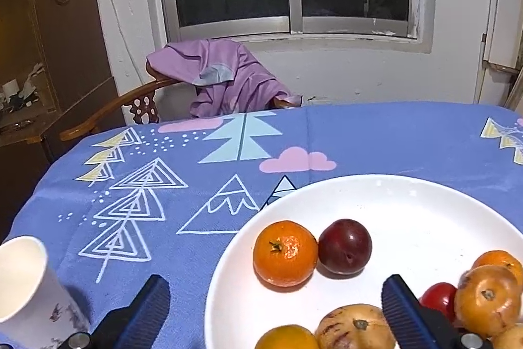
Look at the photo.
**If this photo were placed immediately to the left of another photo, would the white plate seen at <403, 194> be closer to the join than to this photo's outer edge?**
yes

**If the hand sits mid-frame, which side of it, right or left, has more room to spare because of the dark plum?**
left

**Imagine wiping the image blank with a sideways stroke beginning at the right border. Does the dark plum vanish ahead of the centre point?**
yes

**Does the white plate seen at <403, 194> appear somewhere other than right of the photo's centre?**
no

